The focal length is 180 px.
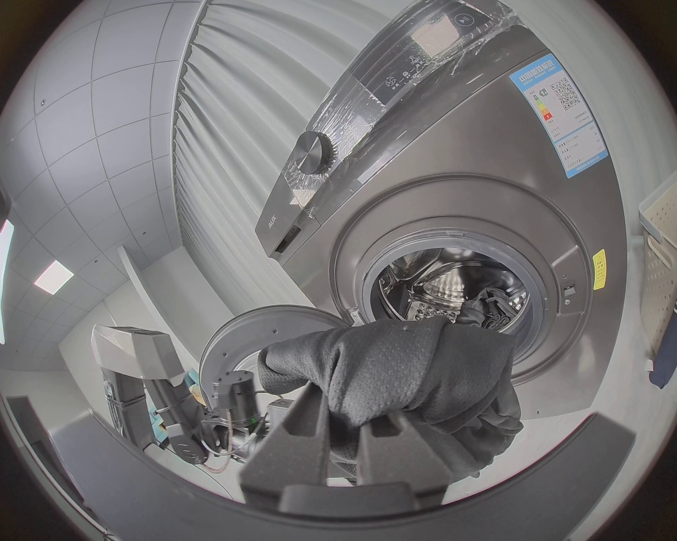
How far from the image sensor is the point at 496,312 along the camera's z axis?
376mm

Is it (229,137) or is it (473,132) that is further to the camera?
(229,137)

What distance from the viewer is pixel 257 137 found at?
84.7 cm

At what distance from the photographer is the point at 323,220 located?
28.6cm

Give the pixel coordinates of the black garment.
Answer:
[409, 366]

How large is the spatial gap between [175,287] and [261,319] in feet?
12.517

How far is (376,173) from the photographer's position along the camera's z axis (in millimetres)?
200

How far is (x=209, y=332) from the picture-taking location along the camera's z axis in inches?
110.08

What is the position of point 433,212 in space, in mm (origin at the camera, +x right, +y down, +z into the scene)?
(113, -71, 201)

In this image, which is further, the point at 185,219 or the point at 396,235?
the point at 185,219

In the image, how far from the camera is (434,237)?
0.211m

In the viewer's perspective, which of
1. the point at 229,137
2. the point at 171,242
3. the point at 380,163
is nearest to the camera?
the point at 380,163

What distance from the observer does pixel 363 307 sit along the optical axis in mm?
366

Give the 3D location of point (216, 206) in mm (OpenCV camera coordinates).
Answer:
(-1171, -616, 1488)

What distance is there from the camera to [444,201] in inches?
7.31

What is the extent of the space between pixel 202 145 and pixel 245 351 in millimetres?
1771

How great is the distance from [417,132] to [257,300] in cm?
228.2

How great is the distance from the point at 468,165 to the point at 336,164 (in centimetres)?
15.2
